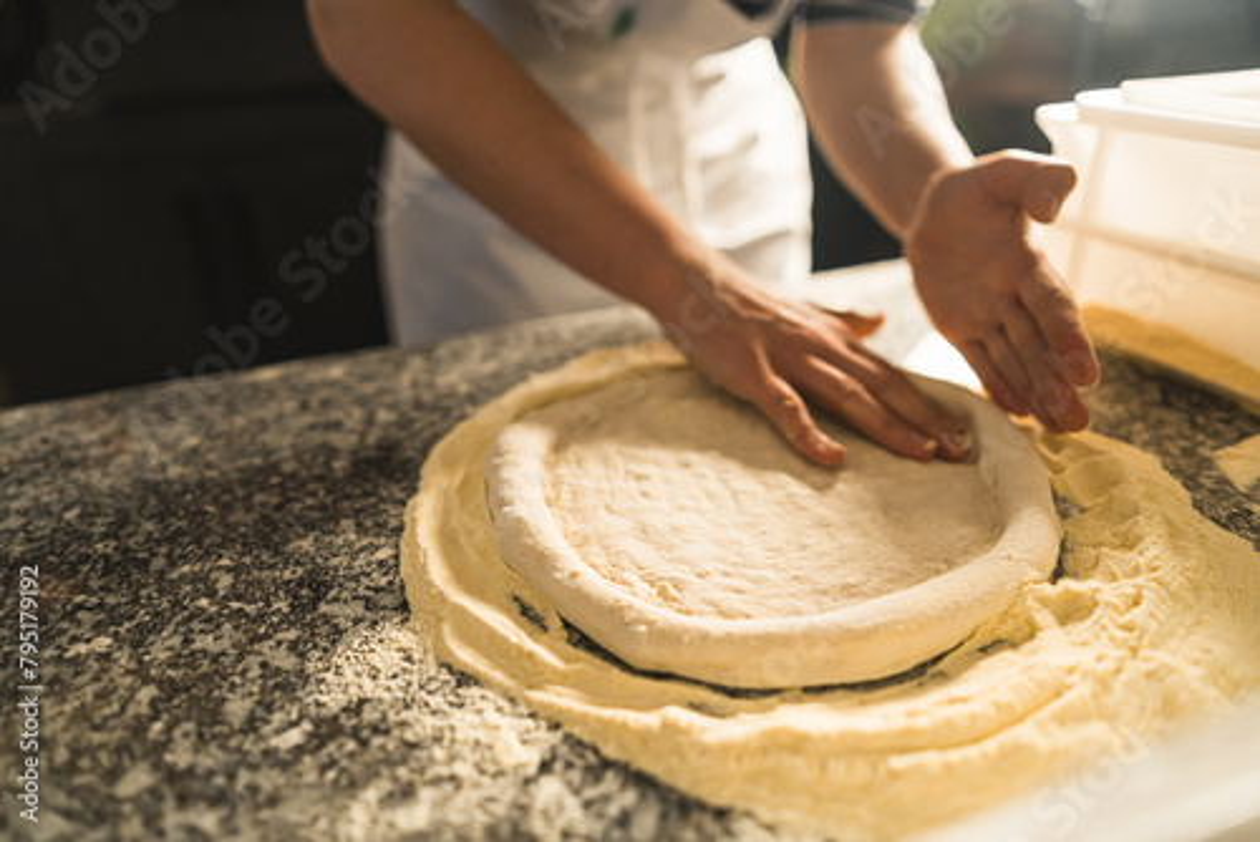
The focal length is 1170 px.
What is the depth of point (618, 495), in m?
0.668
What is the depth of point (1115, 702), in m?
0.515
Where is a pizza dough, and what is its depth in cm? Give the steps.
Location: (759, 535)
Opposite edges: (492, 505), (1052, 560)
Apparent size = sqrt((1052 - 492)**2 + (560 - 505)**2) = 563 px
Real size ~ 30.0 cm
Distance = focal length * real size / apparent size = 1170 * 30.0 / 563 = 62.3 cm
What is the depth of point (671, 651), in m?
0.546
